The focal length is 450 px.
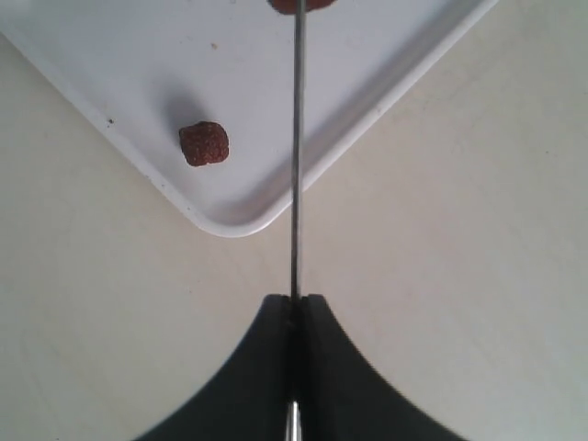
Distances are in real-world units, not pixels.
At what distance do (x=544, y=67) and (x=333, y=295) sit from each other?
18.3 centimetres

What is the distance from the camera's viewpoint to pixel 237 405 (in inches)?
2.71

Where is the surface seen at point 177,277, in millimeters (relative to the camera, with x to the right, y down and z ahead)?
(-62, 41, 246)

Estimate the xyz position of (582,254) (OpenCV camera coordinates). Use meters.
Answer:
(0.172, 0.031, 0.271)

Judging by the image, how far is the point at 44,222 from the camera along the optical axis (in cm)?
23.9

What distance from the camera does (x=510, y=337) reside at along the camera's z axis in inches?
10.48

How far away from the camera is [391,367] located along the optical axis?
25.9cm

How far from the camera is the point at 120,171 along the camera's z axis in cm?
24.3

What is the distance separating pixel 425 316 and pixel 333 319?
178 millimetres

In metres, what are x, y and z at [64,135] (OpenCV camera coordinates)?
(-0.120, -0.036, 0.241)

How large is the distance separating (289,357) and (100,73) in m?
0.20

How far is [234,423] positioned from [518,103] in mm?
263

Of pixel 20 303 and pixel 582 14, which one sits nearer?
pixel 20 303

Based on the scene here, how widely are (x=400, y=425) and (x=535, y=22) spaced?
0.914 ft

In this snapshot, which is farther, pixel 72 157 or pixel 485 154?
pixel 485 154

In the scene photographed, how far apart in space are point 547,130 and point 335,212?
0.14 metres

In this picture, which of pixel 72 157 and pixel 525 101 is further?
pixel 525 101

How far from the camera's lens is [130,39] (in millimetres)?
243

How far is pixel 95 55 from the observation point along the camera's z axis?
241mm

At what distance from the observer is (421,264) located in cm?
26.1

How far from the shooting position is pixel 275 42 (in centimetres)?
25.2
